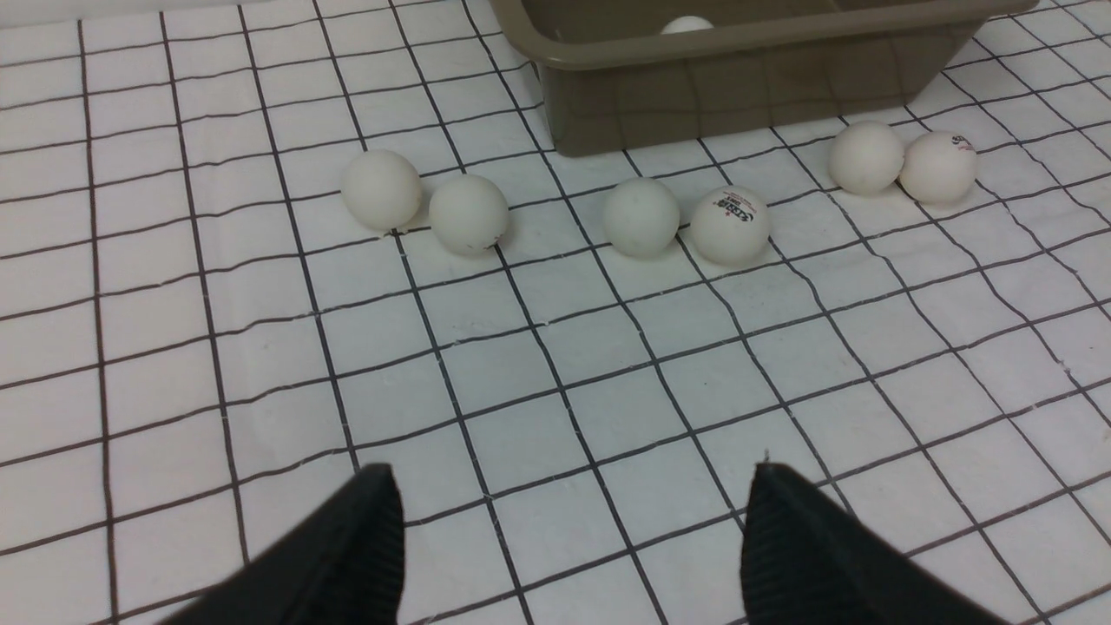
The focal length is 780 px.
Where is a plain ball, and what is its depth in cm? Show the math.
Location: (379, 183)
Endpoints: (360, 154), (403, 225)
Apparent span = sqrt((403 - 360)^2 + (225 - 154)^2) = 83 px
Actual span ≈ 4.1 cm
Distance from the camera = focal length * actual span / apparent span = 780 * 4.1 / 83 = 38.5 cm
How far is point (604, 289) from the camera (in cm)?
40.5
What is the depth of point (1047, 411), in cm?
38.1
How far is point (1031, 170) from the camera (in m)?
0.490
